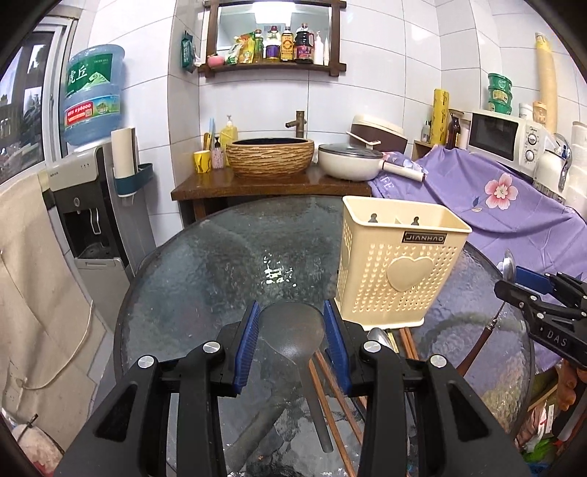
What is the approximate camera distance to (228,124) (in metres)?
1.004

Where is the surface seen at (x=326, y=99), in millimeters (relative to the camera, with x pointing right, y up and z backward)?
(180, 793, -1023)

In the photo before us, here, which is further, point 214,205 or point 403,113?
point 403,113

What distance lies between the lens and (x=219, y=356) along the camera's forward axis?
7.3cm

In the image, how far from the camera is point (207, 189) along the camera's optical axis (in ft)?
2.575

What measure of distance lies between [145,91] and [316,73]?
2.780 ft

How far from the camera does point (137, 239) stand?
30.16 inches

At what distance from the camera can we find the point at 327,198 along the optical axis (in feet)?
2.269

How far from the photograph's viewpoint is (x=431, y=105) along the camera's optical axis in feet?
3.374

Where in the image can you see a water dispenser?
(91, 205)

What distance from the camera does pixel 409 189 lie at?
2.600 feet

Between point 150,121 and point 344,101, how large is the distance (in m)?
0.974

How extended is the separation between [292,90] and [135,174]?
34.70 inches

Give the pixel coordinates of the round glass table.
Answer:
(206, 264)

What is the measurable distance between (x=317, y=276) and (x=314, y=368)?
0.170m

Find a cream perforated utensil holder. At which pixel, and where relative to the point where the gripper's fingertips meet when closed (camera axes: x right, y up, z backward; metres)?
(394, 264), offset (0.102, 0.017, -0.078)

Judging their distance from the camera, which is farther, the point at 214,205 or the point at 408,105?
the point at 408,105

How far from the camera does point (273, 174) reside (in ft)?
2.721

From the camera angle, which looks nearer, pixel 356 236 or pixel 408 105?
pixel 356 236

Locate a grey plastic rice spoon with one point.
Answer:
[291, 332]

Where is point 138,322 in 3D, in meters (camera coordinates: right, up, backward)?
(-0.225, -0.110, -0.259)
